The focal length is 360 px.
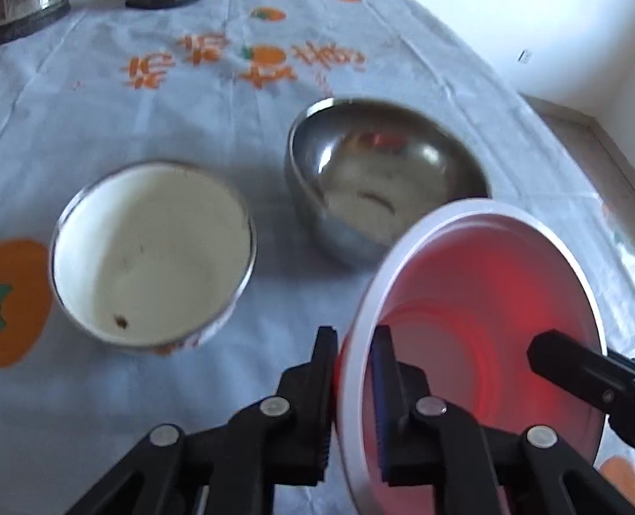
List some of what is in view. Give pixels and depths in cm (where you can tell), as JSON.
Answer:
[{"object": "steel bowl", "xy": [388, 175], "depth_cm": 23.6}, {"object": "white enamel bowl", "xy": [153, 251], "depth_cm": 20.6}, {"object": "round table", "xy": [42, 110]}]

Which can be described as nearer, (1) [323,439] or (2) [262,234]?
(1) [323,439]

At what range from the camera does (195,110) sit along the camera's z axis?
283 mm

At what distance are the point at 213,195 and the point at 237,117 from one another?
0.134 meters

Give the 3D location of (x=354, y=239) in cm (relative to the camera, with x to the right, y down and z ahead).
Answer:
(1.7, -0.8, 16.8)

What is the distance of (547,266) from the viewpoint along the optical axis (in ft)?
0.372

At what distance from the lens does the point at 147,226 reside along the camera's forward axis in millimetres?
201

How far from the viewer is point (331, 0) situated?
0.522 meters

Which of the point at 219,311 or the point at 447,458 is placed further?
the point at 219,311

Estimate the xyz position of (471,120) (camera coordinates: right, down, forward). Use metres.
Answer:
(0.176, -0.159, 0.367)

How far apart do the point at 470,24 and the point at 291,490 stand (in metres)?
2.372

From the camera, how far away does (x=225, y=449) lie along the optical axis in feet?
0.215

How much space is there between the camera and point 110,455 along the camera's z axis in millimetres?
139

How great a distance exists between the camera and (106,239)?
185 millimetres

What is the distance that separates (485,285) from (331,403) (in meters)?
0.080

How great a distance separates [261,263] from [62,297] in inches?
4.67

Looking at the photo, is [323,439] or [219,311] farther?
[219,311]

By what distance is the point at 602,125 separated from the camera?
235.6 cm
